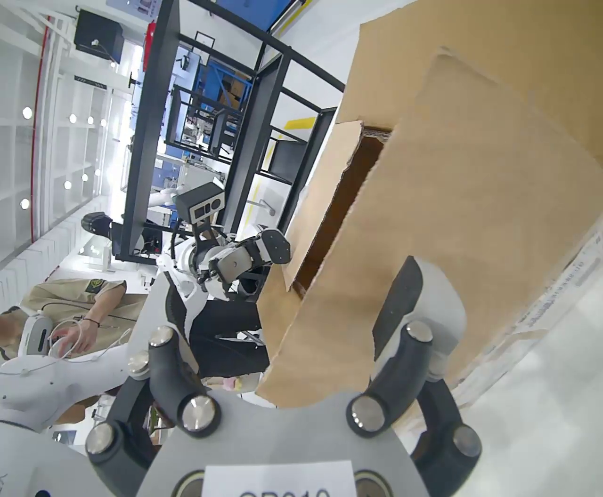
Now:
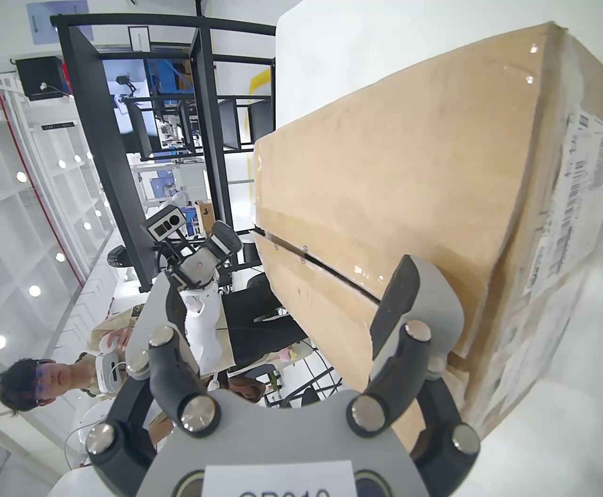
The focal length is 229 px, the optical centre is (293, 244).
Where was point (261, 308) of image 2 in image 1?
[224, 325]
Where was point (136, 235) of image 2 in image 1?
[138, 205]
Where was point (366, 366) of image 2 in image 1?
hidden
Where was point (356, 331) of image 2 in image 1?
hidden
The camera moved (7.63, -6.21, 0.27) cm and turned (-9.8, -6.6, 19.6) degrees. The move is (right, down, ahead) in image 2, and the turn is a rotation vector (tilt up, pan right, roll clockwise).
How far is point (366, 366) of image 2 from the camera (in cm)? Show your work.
In image 1: hidden, so can't triangulate
Depth by eye ≈ 16.5 cm
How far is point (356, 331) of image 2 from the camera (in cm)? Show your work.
In image 1: hidden, so can't triangulate
Depth by eye ≈ 16.7 cm
